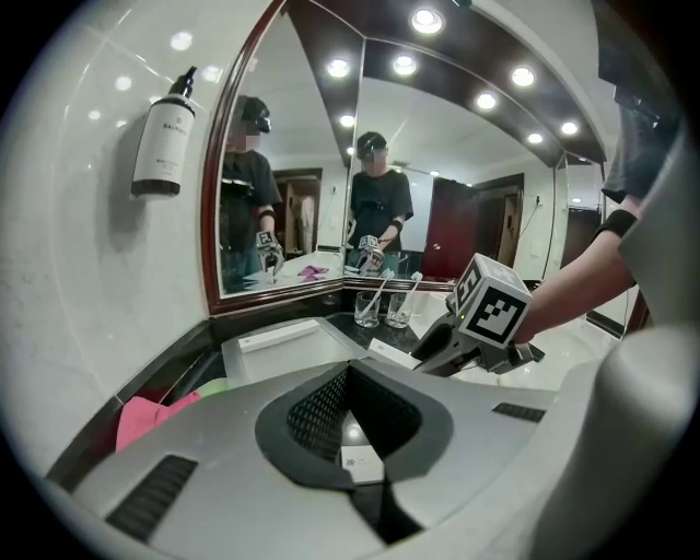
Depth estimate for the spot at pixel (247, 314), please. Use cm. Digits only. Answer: 35
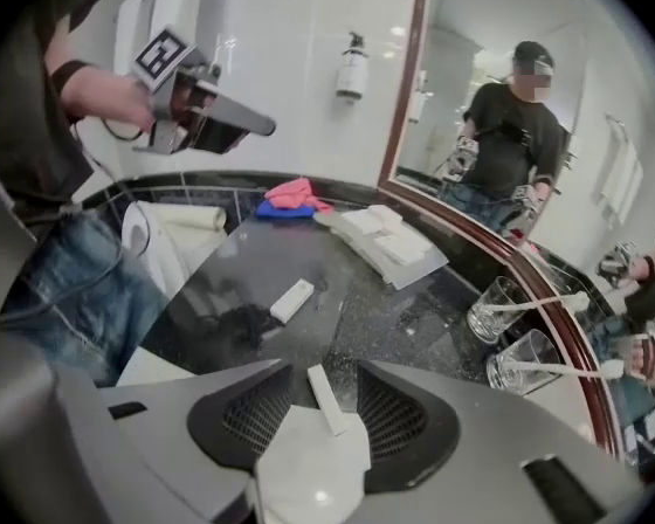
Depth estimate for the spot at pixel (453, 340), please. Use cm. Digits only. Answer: 24
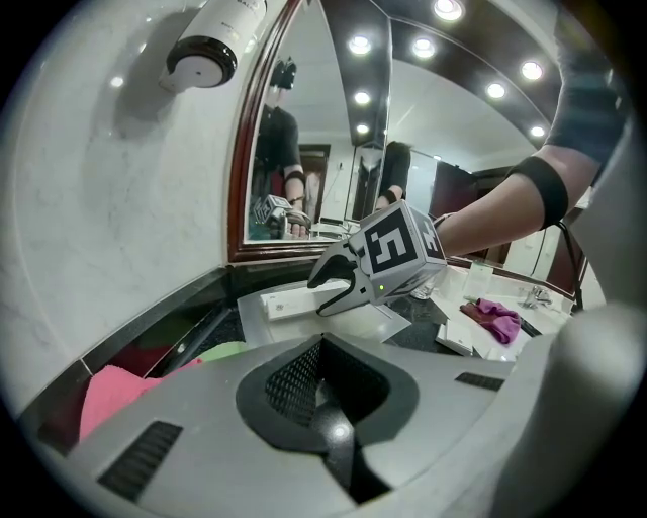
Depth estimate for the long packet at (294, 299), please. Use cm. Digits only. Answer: 25
